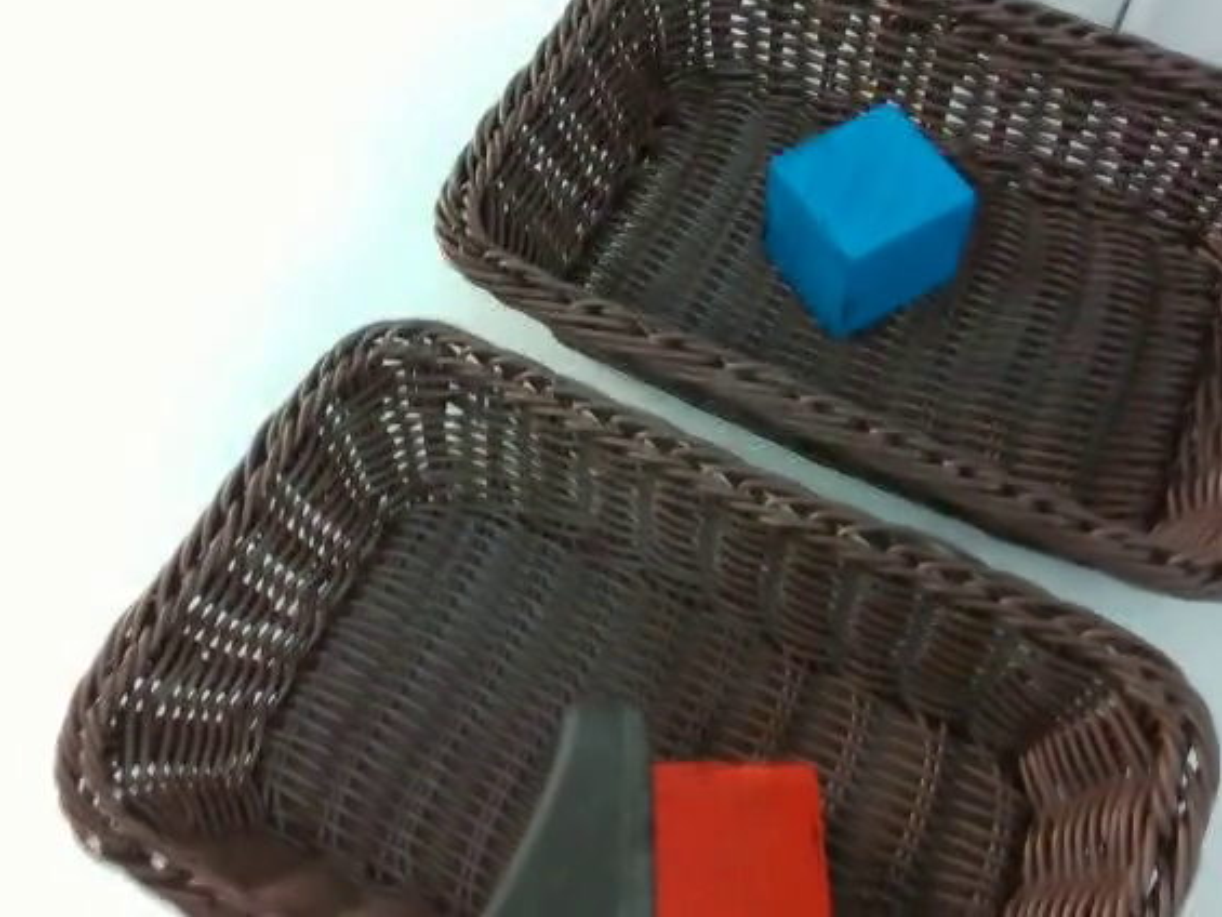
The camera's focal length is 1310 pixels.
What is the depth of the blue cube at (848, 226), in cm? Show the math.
True size ≈ 6.7 cm
Edges: (780, 265), (953, 167)
Size in pixels = √((953 − 780)² + (265 − 167)²) = 199 px
Distance = focal length × true size ÷ size in pixels = 1310 × 6.7 ÷ 199 = 44.1 cm
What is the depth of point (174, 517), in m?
0.484
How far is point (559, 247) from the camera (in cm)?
49.3
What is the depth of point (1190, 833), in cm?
34.1
